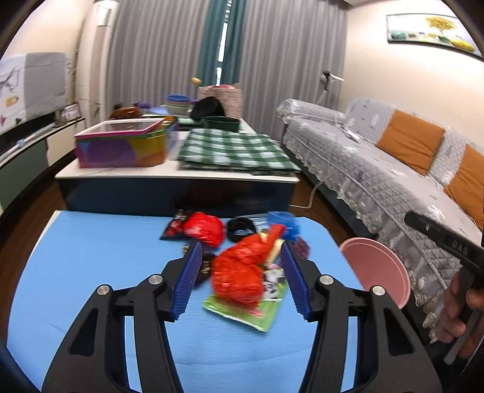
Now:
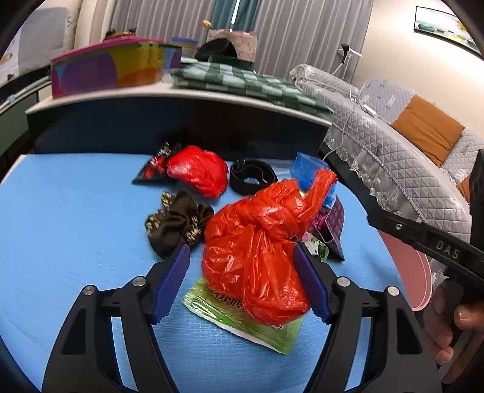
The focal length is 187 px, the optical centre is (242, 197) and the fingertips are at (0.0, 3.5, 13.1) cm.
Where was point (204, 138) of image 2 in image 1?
[205, 200]
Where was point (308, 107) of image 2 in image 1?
[278, 170]
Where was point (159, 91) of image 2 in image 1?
[170, 173]
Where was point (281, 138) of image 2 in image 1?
[259, 197]
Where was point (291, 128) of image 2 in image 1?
[267, 187]
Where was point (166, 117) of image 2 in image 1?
[177, 191]
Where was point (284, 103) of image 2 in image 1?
[260, 171]
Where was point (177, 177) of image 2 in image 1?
[191, 235]
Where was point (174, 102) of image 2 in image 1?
[181, 180]
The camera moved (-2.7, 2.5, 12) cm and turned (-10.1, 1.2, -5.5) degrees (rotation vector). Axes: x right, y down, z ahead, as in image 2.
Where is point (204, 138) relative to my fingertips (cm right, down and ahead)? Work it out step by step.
Match in image 1: (205, 200)
Lens distortion: too large to triangulate
Depth by eye ≈ 25.6 cm
Right of the camera ≈ -5.4 cm
Down from the camera ≈ -8.6 cm
From the fingertips = (right, down, depth) - fingertips = (-5.4, -8.6, 25.6) - (0.0, 3.5, 13.1) = (-5.4, -12.1, 12.5) cm
Between the fingers? no
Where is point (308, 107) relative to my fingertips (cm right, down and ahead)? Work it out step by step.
Match in image 1: (278, 170)
Lens distortion: too large to triangulate
Depth by eye ≈ 25.5 cm
Right of the camera ≈ 10.4 cm
Down from the camera ≈ -14.1 cm
From the fingertips = (right, down, depth) - fingertips = (10.4, -14.1, 25.5) - (0.0, 3.5, 13.1) = (10.4, -17.6, 12.4) cm
Between the fingers? no
